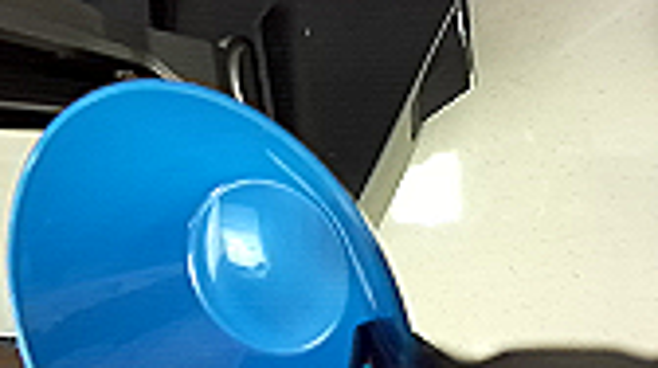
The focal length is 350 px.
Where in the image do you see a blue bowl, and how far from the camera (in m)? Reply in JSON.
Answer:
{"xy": [197, 244], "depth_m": 0.201}

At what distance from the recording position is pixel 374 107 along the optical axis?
40.3 centimetres

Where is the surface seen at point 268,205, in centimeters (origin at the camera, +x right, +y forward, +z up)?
(-3.1, 18.2, -1.1)

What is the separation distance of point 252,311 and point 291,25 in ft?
1.18

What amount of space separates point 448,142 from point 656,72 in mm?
338

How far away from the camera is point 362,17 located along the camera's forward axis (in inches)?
16.16

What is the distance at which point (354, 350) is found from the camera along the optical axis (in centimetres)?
10.1

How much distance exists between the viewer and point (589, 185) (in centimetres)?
63.0

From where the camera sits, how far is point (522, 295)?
26.93 inches

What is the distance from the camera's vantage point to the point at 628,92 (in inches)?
23.31

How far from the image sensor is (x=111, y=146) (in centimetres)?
16.0

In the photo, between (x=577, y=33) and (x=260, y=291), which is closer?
(x=260, y=291)

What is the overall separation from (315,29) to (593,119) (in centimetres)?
51.5

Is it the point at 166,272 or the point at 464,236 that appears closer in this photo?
the point at 166,272

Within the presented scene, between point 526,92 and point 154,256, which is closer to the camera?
point 154,256

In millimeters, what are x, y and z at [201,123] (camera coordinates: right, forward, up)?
(-53, 148, 25)

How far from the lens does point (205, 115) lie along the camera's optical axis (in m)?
0.14

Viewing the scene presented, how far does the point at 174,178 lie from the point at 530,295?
0.72m
